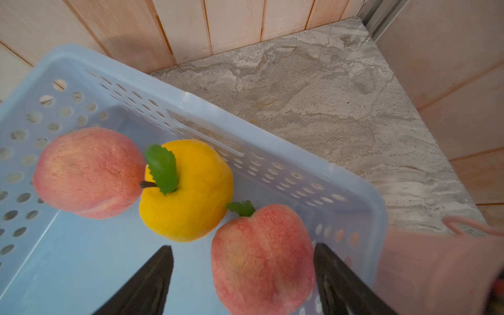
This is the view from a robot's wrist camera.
> If objects in the photo were listed from top to bottom, which of the yellow fruit at 191,196 or the pink peach would come earlier?
The yellow fruit
> If the robot collected items in top-down order as shown in the photo, which of the yellow fruit at 191,196 or the pink peach would be collected later?
The pink peach
